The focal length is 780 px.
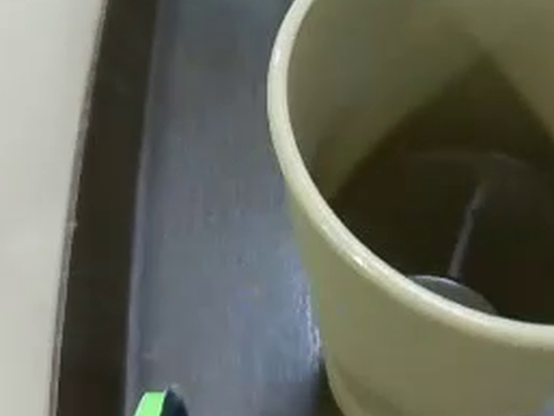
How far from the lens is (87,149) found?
0.283 meters

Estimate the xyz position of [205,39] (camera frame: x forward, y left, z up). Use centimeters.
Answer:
(33.5, 3.2, 7.3)

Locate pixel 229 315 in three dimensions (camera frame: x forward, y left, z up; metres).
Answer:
(0.275, 0.017, -0.038)

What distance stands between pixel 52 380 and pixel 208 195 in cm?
9.5

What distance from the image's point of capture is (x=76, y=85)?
33.1cm

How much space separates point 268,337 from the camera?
27.0 centimetres

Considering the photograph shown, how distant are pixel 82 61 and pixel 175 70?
44 mm

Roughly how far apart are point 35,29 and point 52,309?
0.139 metres

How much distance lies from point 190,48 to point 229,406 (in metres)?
0.156

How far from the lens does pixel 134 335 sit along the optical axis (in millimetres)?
273

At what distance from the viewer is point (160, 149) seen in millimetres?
310

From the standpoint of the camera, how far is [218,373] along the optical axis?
26.6cm

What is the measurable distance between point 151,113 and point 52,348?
11.2cm

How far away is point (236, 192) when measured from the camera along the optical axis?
29.9 centimetres

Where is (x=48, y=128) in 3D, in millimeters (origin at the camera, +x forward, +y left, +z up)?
(320, 97, 32)

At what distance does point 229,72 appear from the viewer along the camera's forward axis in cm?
32.6

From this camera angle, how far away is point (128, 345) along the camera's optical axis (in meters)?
0.271
